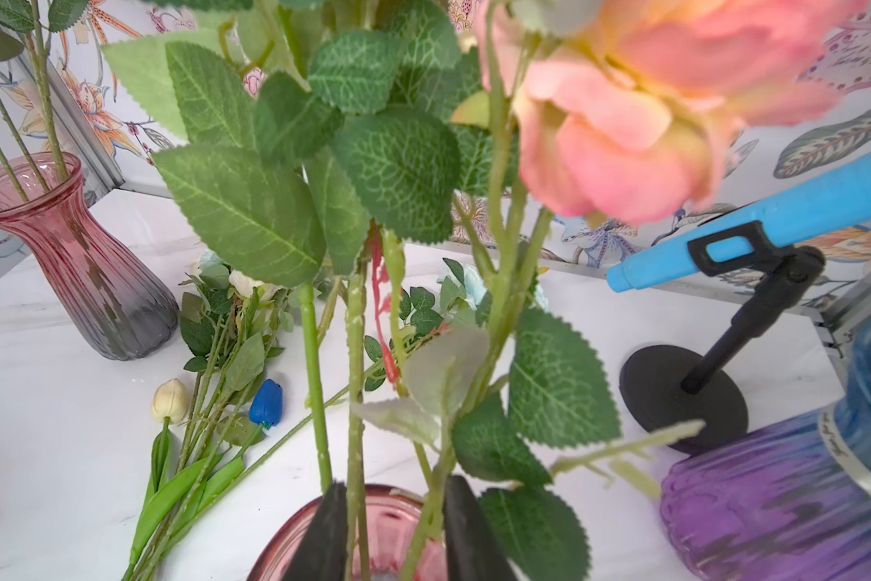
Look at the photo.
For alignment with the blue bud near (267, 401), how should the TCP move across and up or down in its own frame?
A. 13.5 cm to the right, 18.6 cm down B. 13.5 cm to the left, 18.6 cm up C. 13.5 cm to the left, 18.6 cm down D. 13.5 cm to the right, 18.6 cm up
C
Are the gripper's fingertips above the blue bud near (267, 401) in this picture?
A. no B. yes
A
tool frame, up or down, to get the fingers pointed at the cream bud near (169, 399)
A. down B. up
A
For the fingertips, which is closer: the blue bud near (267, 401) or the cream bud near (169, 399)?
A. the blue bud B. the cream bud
A
